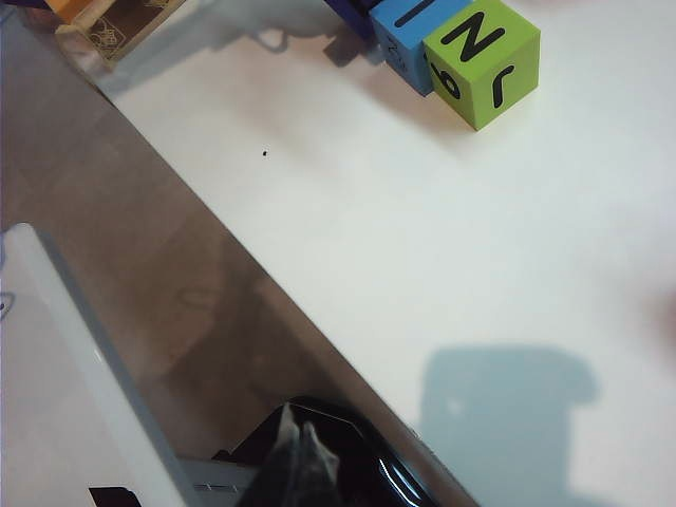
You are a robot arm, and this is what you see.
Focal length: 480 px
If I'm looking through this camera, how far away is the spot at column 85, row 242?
I'd say 147.3 cm.
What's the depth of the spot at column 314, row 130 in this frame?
It's roughly 37.5 cm from the lens.
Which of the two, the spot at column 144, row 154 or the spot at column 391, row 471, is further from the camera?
The more distant is the spot at column 144, row 154.
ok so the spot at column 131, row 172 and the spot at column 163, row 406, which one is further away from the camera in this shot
The spot at column 131, row 172 is farther.
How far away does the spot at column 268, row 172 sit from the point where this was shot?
About 37.4 cm from the camera.
